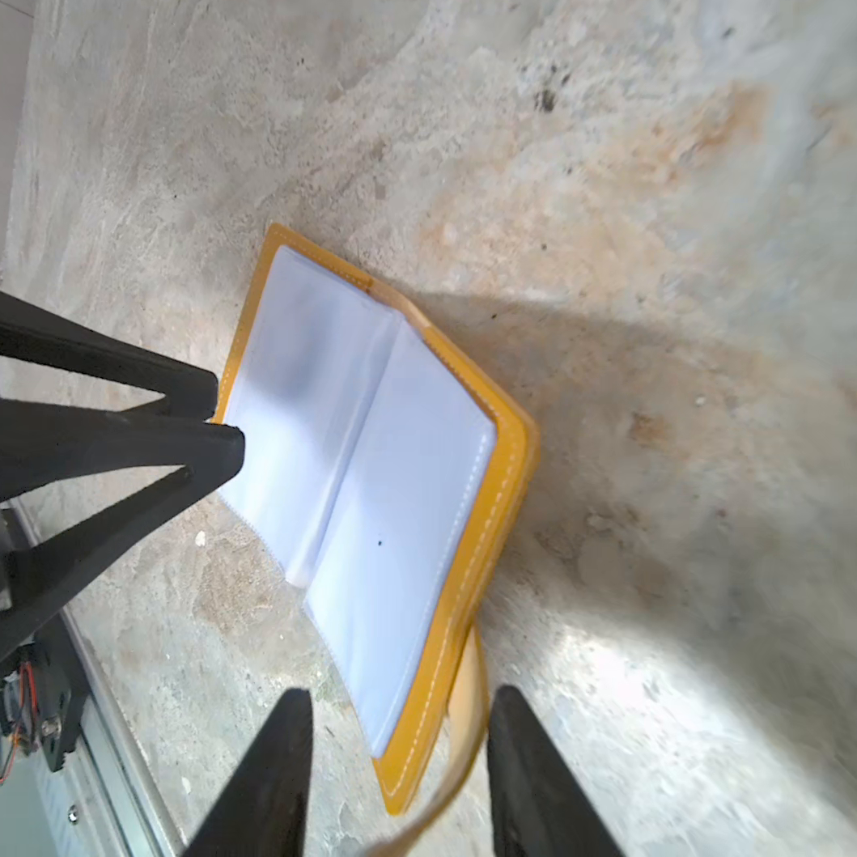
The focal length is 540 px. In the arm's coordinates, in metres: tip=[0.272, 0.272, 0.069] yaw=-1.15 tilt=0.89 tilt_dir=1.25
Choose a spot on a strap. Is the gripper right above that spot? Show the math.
Strap: at (468, 702)
Where the gripper would land: (554, 629)
Offset right in the image ≈ -0.021 m
Offset up in the image ≈ -0.020 m
Image right, in the arm's axes = (cos(yaw), sin(yaw)) = (cos(-1.15), sin(-1.15)) = (0.408, -0.913)
Image up, in the arm's axes = (-sin(yaw), cos(yaw)) = (0.913, 0.408)
Move = offset right · image right + offset up · image up = -0.021 · (0.408, -0.913) + (-0.020) · (0.913, 0.408) = (-0.027, 0.011) m
Goal = tip + move = (0.272, 0.272) + (-0.027, 0.011) = (0.245, 0.283) m
Distance to move = √((-0.027)² + 0.011²) = 0.029 m
Lined up (within 0.02 m)? 0.029 ≥ 0.02, so no
